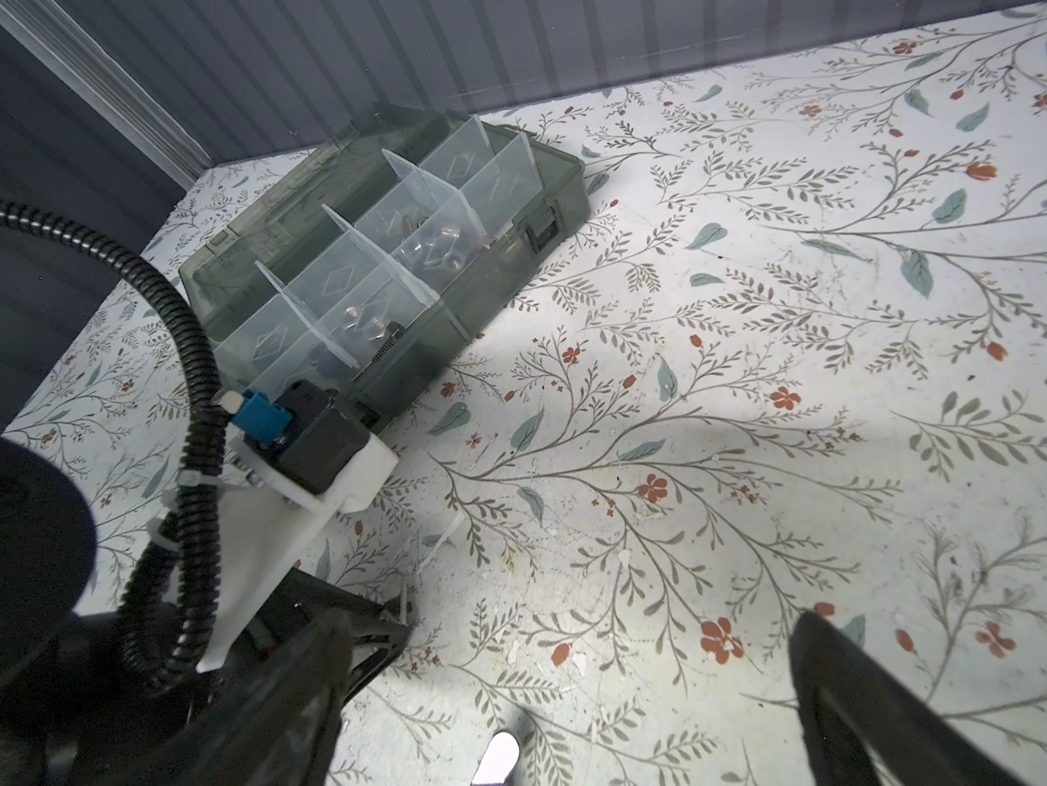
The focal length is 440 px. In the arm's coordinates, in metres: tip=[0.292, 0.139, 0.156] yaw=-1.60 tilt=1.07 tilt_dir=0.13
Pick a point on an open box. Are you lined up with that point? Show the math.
Open box: at (503, 285)
Where the gripper would land if it went straight down: (649, 664)
Gap right in the image: about -0.083 m
Gap up in the image: about 0.232 m
Image right, in the arm's axes = (cos(yaw), sin(yaw)) = (cos(-1.60), sin(-1.60)) = (-0.029, -1.000)
Image up, in the arm's axes = (-sin(yaw), cos(yaw)) = (1.000, -0.029)
Move = gap right * image right + gap up * image up = -0.083 * (-0.029, -1.000) + 0.232 * (1.000, -0.029) = (0.234, 0.076) m
New position = tip + move = (0.292, 0.139) + (0.234, 0.076) = (0.526, 0.215) m
Length of the move = sqrt(0.234^2 + 0.076^2) = 0.246 m
Lined up (within 0.02 m)? 0.246 >= 0.02, so no
